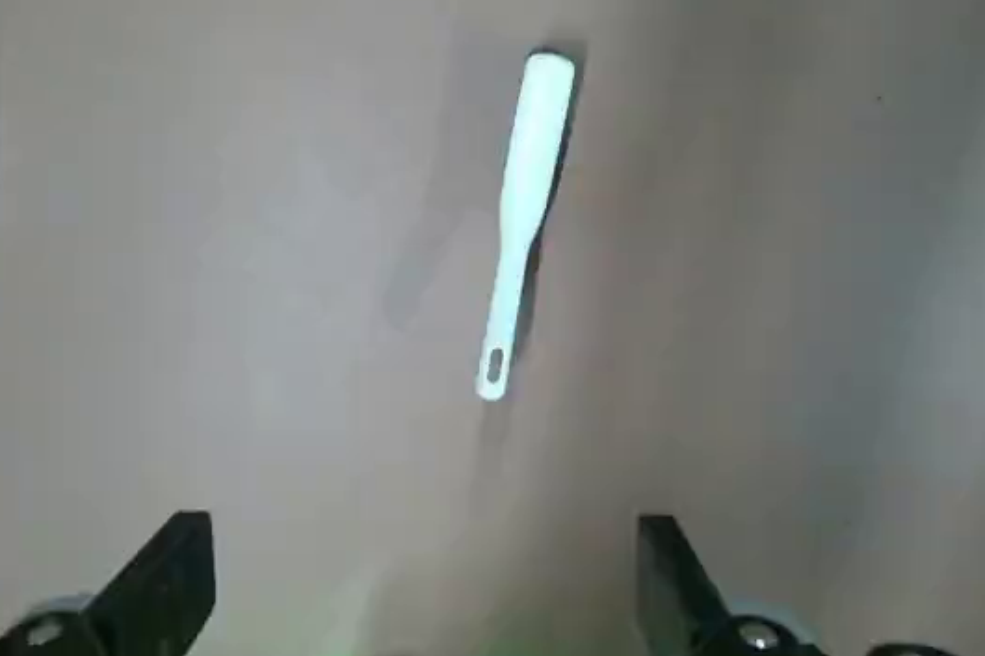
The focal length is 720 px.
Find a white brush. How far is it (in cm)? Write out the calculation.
Location: (549, 77)
Endpoints: (484, 399), (553, 55)
Apparent size = sqrt((553 - 484)^2 + (399 - 55)^2) = 351 px
Physical size ≈ 27.5 cm
Depth = focal length * physical size / apparent size = 720 * 27.5 / 351 = 56.4 cm
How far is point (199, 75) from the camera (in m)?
0.610
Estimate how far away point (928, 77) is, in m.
0.598
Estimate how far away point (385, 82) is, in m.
0.608
